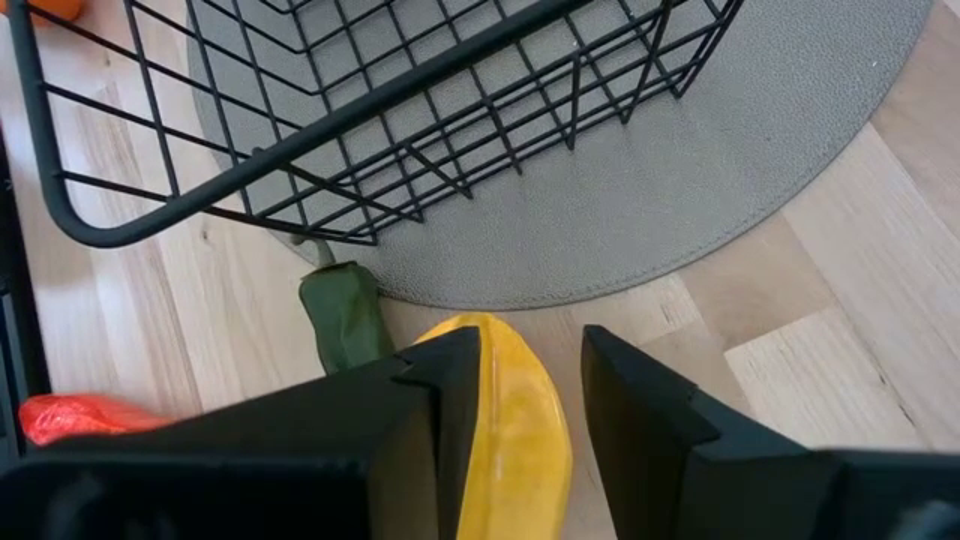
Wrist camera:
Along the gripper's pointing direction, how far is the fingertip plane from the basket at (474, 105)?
I'd say 0.050 m.
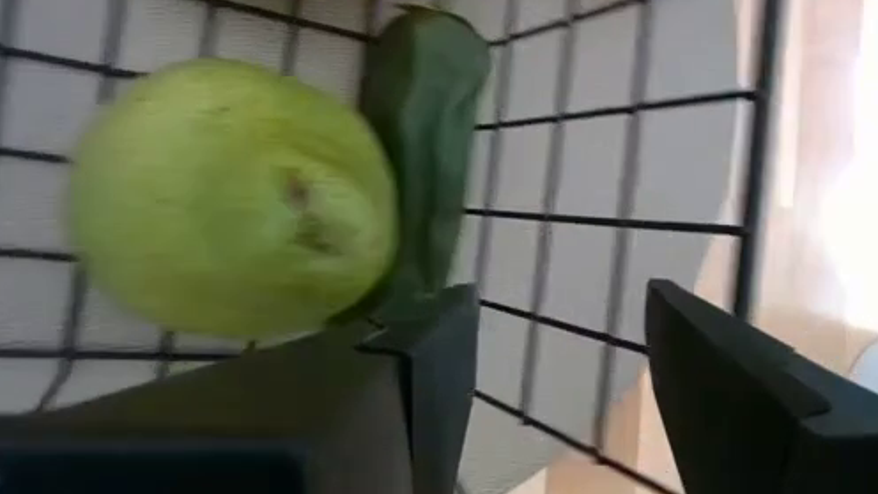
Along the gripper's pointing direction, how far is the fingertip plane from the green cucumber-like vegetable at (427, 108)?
I'd say 0.078 m.
